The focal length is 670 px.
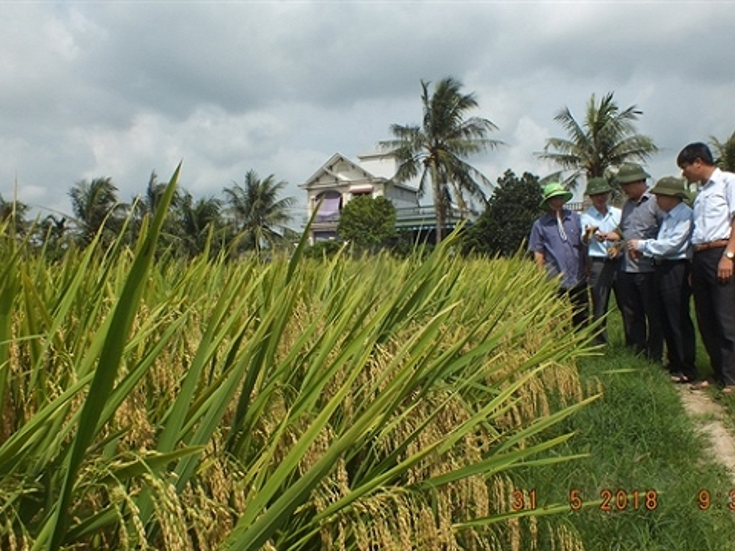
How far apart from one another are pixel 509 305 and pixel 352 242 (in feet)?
2.75

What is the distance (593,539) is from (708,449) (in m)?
1.51

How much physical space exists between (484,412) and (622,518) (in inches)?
41.9

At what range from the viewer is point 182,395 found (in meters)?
1.06

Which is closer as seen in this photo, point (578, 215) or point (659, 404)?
point (659, 404)

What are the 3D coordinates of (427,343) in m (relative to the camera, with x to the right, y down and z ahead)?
(0.15, 0.17, 1.67)

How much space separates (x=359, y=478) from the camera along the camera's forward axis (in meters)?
1.57

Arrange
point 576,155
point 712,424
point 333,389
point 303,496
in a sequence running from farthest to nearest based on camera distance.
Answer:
point 576,155 → point 712,424 → point 333,389 → point 303,496

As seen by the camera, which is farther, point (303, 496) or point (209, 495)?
point (209, 495)

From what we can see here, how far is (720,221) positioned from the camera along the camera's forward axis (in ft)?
14.4

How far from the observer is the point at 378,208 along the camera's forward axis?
39.9m

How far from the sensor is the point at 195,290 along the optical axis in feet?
7.22

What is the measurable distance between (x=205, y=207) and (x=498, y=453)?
3419 mm

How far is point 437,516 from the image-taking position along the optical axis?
1.59 metres

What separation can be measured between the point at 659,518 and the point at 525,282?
2.07m

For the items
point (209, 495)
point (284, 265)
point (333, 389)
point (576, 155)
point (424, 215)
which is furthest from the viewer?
point (424, 215)

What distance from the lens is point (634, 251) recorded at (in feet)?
17.3

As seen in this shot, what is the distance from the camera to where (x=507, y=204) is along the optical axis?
35.3 m

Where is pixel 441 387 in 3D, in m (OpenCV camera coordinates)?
(0.20, 0.31, 1.85)

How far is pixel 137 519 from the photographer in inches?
31.2

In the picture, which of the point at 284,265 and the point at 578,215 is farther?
the point at 578,215

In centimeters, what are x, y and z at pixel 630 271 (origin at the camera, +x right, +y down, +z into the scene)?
(218, -3, 560)

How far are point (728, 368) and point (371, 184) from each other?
49.7 meters
